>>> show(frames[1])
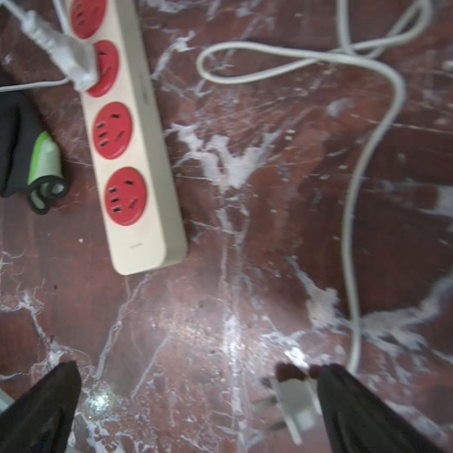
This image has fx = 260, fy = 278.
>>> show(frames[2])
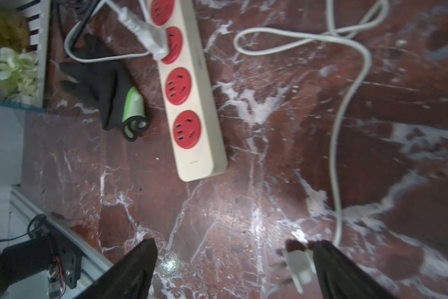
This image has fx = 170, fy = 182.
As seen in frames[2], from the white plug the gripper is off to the left.
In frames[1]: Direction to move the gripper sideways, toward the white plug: right.
